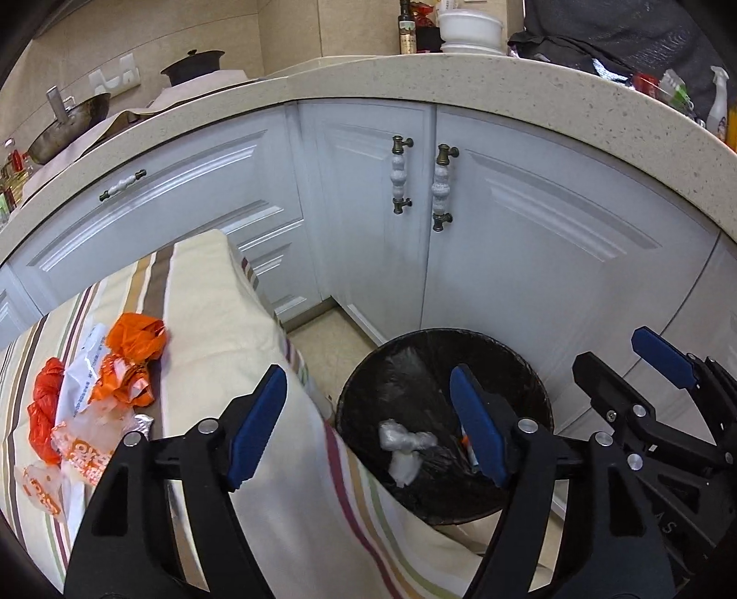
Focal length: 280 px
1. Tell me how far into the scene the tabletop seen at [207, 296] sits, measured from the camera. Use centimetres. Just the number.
22.3
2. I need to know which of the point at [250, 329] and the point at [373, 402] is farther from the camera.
point at [373, 402]
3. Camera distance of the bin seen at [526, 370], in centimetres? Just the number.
34.2
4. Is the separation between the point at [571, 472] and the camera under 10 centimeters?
Yes
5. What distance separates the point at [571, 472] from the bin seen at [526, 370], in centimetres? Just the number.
33.4
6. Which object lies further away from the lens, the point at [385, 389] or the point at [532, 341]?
point at [385, 389]
